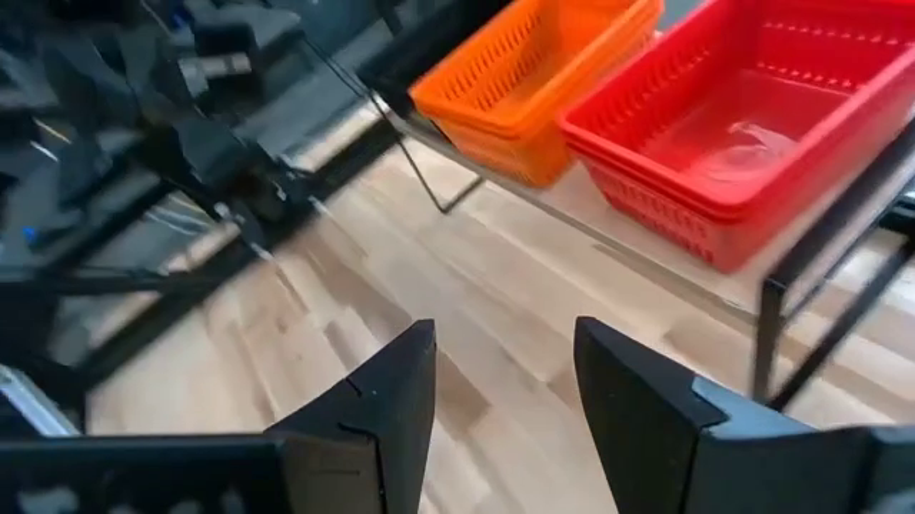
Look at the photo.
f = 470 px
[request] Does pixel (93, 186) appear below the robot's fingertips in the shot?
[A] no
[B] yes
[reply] A
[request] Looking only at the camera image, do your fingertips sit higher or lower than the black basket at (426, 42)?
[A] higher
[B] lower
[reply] B
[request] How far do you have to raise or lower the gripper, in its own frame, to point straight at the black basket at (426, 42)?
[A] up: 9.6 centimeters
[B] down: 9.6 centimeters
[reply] A
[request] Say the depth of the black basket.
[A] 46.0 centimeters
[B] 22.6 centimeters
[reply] A
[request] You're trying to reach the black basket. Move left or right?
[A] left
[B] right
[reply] A
